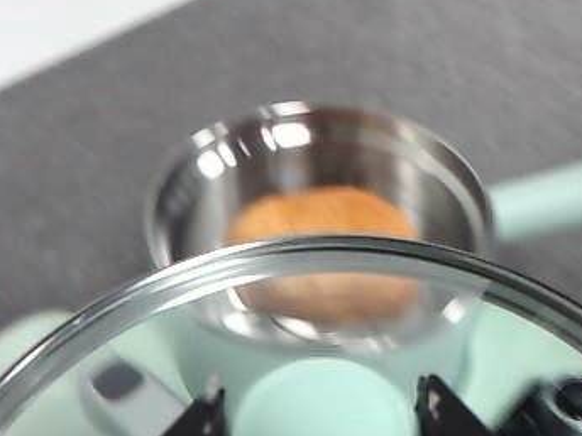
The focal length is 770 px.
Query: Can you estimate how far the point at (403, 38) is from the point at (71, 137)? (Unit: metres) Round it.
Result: Roughly 0.32 metres.
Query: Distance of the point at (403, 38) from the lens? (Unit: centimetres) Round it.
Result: Around 72 centimetres.
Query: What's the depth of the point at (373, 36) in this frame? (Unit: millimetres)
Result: The camera is 726 millimetres from the point at (373, 36).
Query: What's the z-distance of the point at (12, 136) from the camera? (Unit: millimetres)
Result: It's roughly 626 millimetres from the lens.
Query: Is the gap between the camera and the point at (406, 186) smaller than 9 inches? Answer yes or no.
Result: no
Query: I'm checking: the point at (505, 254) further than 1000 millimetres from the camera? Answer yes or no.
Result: no
